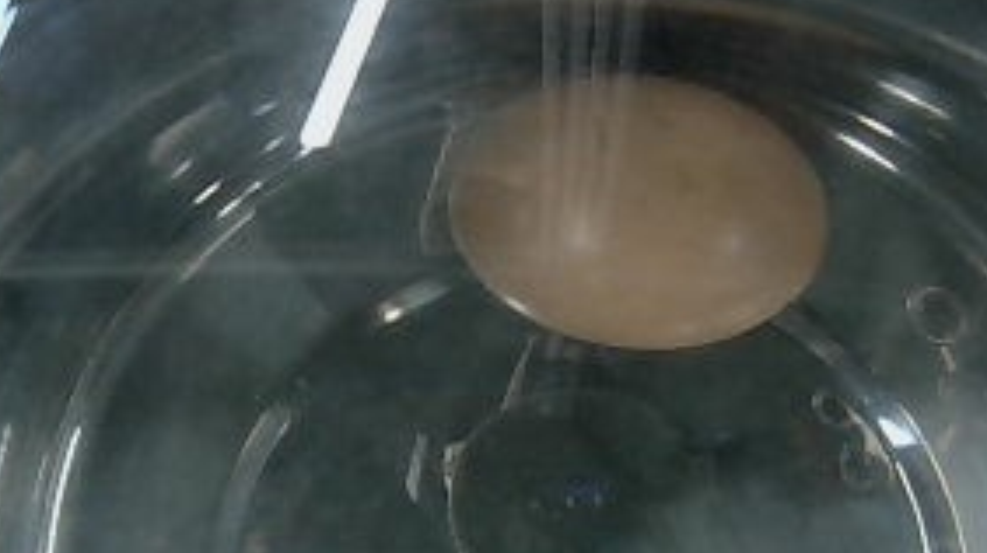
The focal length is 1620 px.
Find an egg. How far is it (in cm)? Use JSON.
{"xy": [642, 211], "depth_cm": 25.7}
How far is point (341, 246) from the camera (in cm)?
26.4
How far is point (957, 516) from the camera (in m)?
0.27
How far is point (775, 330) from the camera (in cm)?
27.4
